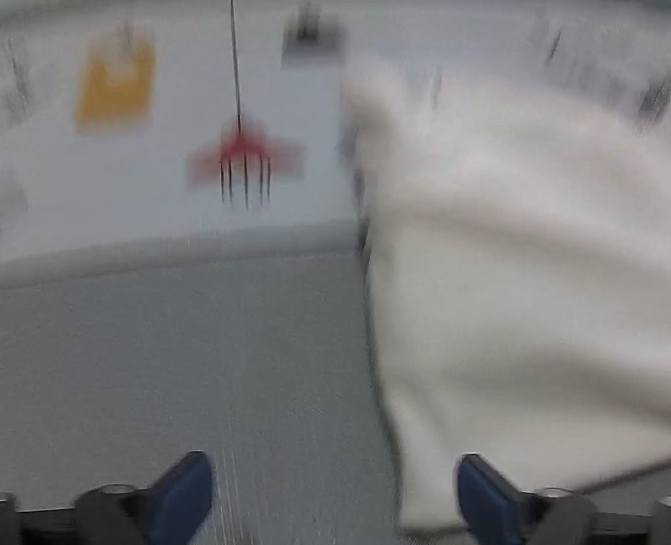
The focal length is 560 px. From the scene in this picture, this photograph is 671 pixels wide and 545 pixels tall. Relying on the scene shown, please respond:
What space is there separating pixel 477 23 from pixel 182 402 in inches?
17.12

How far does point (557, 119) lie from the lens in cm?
33.8

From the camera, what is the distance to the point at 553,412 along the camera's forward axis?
0.239 m

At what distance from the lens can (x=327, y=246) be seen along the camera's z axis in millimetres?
319

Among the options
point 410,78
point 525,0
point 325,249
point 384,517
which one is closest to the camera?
point 384,517

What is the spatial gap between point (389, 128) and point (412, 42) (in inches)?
8.19

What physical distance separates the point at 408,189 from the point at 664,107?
0.350 metres

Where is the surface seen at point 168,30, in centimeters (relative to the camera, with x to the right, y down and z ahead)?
(-14.5, -21.5, 44.5)

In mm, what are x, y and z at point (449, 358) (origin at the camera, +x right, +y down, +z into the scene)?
(50, 37, 239)

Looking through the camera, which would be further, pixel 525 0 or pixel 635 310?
pixel 525 0

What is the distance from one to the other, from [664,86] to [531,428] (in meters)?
0.428

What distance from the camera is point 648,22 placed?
55.9cm

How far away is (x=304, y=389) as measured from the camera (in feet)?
0.879

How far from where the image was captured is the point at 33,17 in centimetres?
46.1

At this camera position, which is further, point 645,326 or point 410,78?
point 410,78

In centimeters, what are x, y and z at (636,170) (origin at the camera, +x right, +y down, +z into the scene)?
(18.9, -6.9, 31.4)

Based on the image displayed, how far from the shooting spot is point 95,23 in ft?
1.480

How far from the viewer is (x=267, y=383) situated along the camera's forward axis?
0.269m

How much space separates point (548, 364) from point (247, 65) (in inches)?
12.59

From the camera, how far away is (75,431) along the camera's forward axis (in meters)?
0.245

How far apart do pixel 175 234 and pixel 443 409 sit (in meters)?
0.181

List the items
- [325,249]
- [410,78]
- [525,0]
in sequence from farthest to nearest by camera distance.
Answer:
[525,0] → [410,78] → [325,249]

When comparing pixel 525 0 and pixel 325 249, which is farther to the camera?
pixel 525 0
